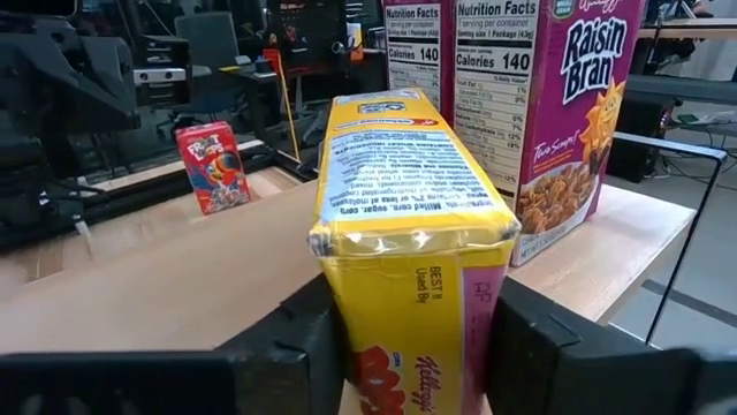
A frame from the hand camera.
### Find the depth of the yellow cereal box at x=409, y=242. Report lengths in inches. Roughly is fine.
3

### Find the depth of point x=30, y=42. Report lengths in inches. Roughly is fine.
8

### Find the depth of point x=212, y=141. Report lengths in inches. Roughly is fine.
20

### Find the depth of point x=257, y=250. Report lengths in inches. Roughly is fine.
8

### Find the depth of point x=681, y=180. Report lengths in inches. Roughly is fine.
88

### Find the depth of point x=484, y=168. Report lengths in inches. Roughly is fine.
6

